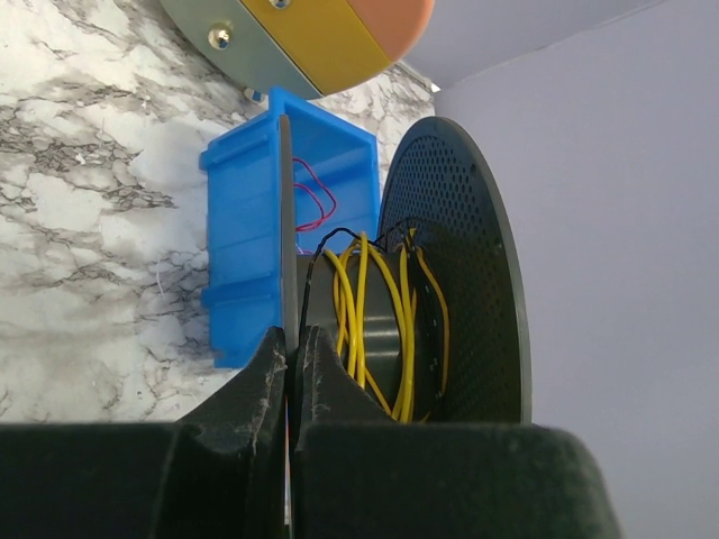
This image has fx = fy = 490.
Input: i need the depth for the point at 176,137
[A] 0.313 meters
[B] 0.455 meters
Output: B
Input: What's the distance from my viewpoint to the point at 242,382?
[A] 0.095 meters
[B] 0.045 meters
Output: A
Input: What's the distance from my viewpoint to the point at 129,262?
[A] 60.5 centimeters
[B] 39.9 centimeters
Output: B
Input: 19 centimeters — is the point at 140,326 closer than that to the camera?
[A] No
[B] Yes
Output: A
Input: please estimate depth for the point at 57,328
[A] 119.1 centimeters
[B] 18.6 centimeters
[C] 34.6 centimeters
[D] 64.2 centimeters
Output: C
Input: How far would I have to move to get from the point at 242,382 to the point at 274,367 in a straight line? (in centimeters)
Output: 1.0 centimeters
